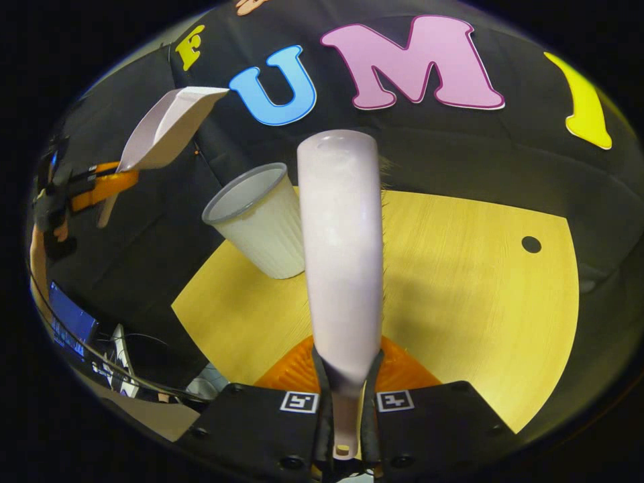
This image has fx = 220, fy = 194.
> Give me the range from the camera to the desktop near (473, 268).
35.4 cm
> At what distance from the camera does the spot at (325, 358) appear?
9.8 cm
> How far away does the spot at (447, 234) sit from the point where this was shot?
43.6 cm
